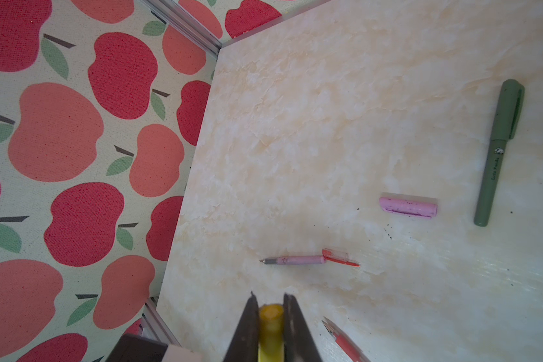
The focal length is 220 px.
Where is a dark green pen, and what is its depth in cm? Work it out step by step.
Location: (512, 90)
Edge pixels: (482, 226), (515, 80)
Apparent span = √((515 - 482)² + (226 - 80)²) = 150 px
True span ≈ 13.8 cm
Distance = focal length × true span / apparent span = 220 × 13.8 / 150 = 20.2 cm
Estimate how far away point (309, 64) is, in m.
0.401
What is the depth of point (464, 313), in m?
0.214
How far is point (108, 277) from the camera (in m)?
0.552
